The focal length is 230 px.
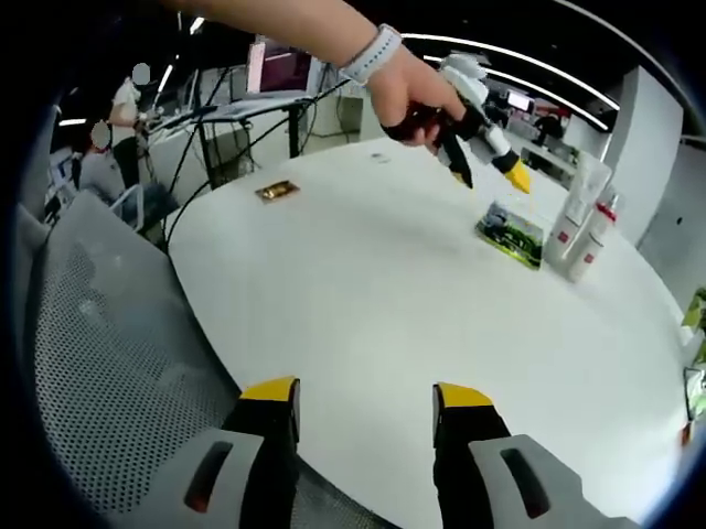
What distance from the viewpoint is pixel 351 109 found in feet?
9.293

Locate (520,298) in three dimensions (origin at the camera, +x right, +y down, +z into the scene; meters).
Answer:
(0.178, 0.026, 0.229)

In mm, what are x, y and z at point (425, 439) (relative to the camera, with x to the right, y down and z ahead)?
(40, 114, 130)

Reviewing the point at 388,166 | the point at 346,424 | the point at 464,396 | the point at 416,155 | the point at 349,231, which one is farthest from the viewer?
the point at 416,155

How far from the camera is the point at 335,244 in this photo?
26.1cm

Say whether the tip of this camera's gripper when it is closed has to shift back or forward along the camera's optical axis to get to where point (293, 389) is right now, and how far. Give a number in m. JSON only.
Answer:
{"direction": "back", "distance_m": 0.035}

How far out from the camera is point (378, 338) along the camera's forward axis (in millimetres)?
184

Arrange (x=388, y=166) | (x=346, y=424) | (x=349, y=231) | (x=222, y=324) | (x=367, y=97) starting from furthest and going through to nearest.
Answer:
(x=367, y=97) → (x=388, y=166) → (x=349, y=231) → (x=222, y=324) → (x=346, y=424)

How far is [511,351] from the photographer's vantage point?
0.597 ft

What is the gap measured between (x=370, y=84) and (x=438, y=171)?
0.359 m

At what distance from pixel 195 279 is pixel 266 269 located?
0.284ft

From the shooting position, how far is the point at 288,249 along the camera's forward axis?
248 millimetres

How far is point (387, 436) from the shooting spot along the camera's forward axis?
0.428ft

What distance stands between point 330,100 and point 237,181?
3.307 m

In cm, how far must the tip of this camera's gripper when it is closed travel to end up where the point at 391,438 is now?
5.5

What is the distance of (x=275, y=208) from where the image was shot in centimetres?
30.5

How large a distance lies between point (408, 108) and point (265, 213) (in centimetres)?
23.0

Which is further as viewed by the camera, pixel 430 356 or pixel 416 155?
pixel 416 155

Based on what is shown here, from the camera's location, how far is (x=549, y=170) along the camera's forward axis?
1726mm

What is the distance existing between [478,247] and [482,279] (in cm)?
6.2

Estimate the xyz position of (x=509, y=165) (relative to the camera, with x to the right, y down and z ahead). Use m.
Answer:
(0.160, -0.125, 0.207)

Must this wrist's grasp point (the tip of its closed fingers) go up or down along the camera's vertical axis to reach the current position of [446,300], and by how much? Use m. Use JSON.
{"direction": "up", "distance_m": 0.031}

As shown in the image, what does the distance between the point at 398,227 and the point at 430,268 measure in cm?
7.7

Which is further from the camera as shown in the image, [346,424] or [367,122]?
[367,122]

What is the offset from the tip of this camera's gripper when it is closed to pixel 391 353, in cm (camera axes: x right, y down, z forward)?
(0.7, 0.6, 4.9)

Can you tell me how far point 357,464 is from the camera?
0.115 meters

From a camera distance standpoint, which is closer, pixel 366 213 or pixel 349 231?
pixel 349 231
